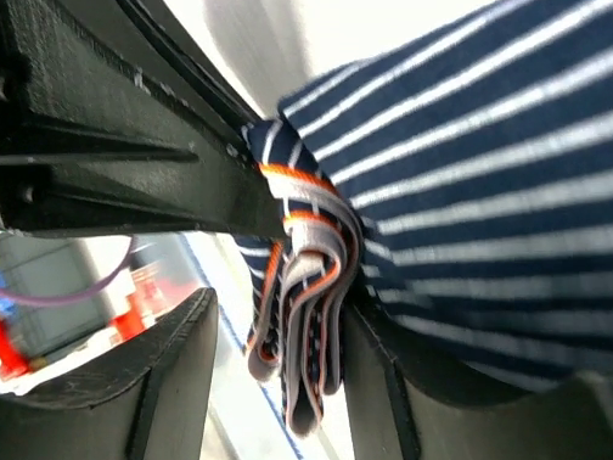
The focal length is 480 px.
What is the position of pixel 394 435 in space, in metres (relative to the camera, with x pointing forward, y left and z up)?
(0.084, -0.015, -0.036)

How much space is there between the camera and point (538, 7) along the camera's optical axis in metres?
0.068

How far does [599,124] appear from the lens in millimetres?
67

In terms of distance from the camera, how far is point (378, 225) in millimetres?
109

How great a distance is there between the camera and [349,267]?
0.120 m

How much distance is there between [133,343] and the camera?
0.309 feet

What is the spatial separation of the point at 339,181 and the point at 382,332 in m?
0.035

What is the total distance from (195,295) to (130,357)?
0.047 meters

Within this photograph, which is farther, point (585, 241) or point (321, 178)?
point (321, 178)

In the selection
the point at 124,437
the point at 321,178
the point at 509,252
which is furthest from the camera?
the point at 321,178

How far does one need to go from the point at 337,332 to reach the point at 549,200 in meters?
0.069

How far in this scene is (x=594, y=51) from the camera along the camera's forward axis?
0.064 meters

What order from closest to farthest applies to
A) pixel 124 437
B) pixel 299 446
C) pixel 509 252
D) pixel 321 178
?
pixel 124 437 < pixel 509 252 < pixel 321 178 < pixel 299 446

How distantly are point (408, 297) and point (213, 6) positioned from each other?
11.7 cm

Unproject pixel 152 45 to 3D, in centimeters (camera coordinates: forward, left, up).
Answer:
(11.5, 3.8, 4.5)

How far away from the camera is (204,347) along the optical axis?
0.127 m

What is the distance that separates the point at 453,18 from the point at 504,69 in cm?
1.3

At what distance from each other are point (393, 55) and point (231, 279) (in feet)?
0.771

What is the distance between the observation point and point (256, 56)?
5.85 inches

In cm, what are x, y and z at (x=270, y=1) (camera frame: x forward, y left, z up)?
(12.8, 1.0, 6.1)

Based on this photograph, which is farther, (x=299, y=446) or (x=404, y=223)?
(x=299, y=446)

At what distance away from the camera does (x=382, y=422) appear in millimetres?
93

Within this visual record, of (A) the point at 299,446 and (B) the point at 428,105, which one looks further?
(A) the point at 299,446
